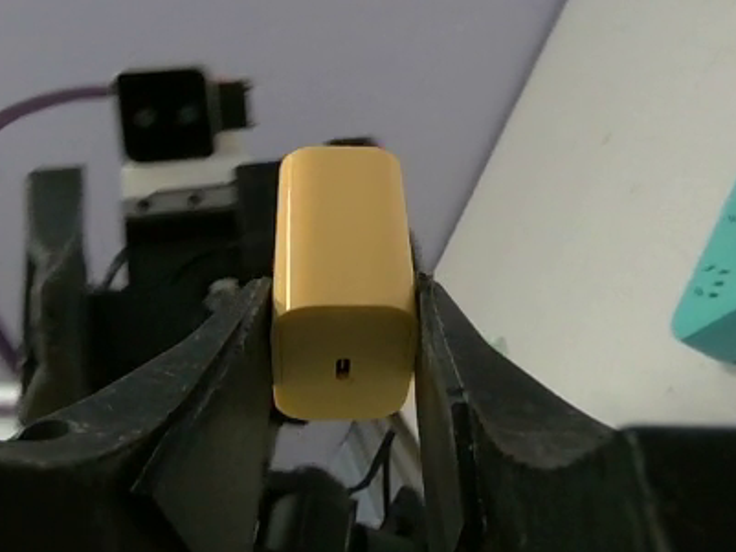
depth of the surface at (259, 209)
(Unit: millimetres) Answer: 283 millimeters
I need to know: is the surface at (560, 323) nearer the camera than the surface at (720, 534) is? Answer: no
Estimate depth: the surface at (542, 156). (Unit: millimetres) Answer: 674 millimeters
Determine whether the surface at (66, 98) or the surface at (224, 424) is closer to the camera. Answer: the surface at (224, 424)
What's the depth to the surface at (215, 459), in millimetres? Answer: 100 millimeters
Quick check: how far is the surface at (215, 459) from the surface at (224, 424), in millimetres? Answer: 6 millimeters
